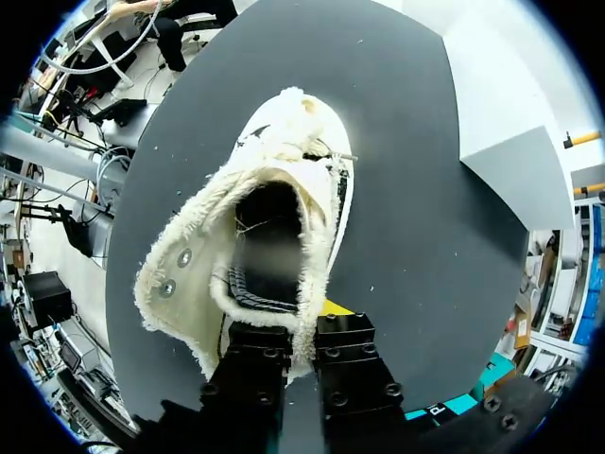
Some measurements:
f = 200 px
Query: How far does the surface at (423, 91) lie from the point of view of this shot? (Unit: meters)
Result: About 0.192 meters.
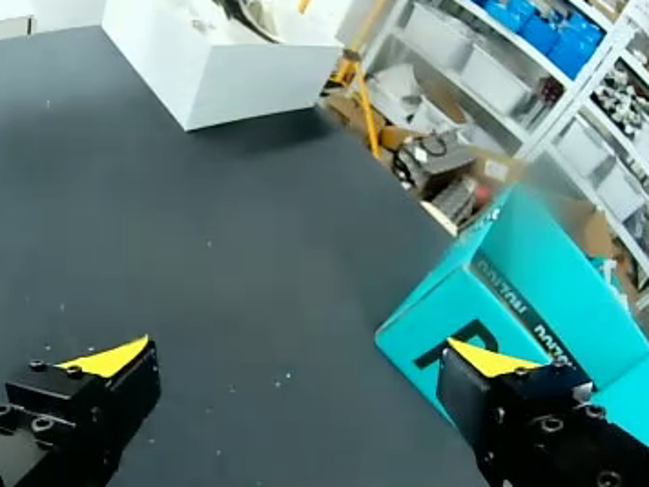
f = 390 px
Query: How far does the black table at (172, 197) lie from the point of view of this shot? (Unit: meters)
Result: About 0.430 meters.
